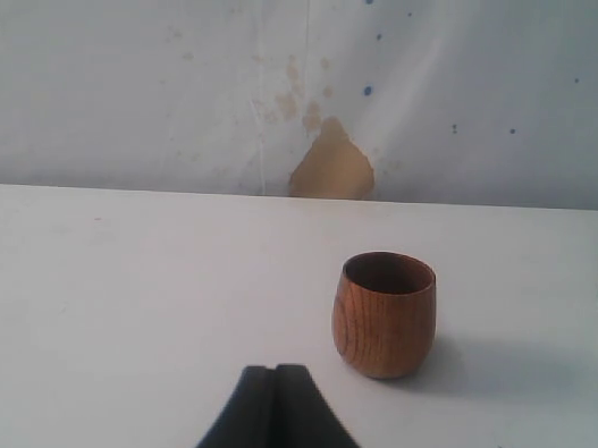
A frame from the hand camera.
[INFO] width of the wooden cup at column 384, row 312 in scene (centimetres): 7
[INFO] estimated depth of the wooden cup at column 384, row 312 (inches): 15
